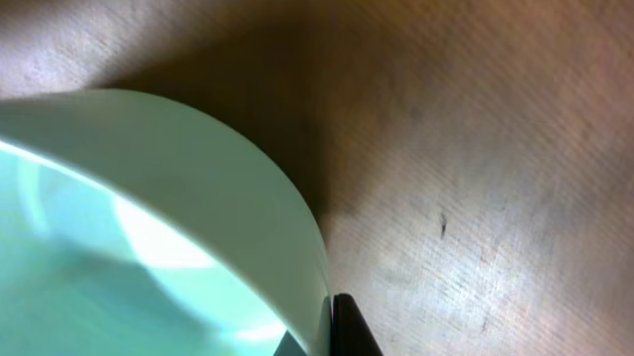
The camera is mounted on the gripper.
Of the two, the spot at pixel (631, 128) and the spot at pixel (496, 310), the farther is the spot at pixel (496, 310).
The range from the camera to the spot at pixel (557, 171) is 8.5 cm.
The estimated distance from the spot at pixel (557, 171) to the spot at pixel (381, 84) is 4.6 cm.
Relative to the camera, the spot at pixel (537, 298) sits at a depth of 10.7 cm.
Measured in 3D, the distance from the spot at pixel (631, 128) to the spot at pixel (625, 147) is 0.5 cm.
